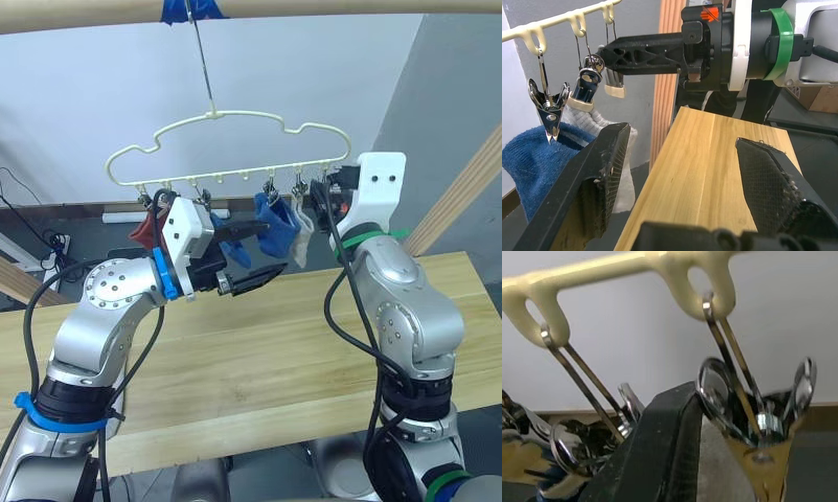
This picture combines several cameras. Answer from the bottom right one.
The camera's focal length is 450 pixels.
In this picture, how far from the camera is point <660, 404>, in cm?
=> 9.0
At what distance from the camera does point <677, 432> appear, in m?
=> 0.078
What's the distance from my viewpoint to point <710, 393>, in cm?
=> 11.1
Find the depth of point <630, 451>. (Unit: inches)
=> 3.0
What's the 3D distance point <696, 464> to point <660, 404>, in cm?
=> 1.4
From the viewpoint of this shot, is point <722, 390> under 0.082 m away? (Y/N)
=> N.
